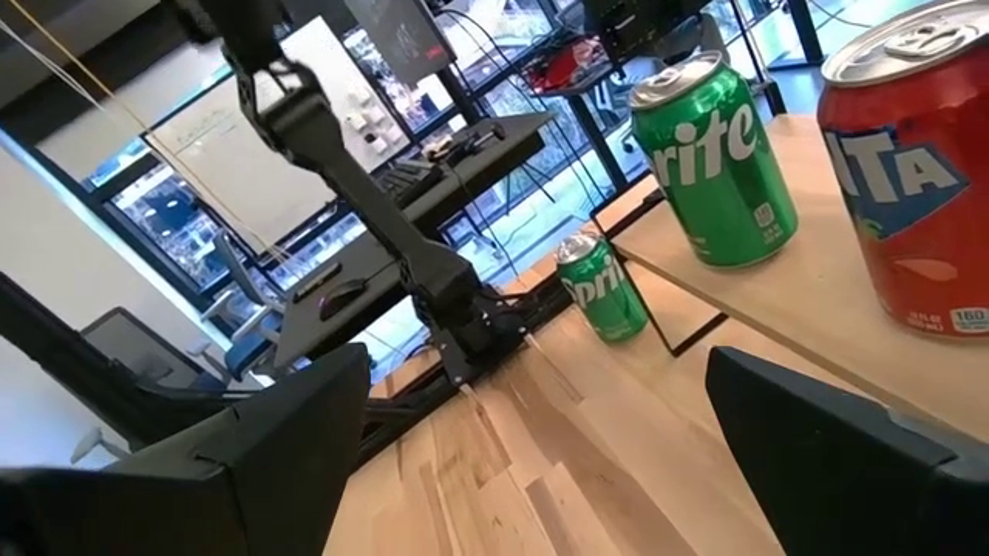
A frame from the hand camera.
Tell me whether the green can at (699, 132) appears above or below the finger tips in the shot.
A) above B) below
A

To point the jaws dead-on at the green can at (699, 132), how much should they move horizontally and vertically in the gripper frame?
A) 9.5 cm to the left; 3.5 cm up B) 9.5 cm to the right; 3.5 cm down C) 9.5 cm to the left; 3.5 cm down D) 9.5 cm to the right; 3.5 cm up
D

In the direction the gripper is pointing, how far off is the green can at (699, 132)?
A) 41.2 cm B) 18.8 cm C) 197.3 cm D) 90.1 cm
B

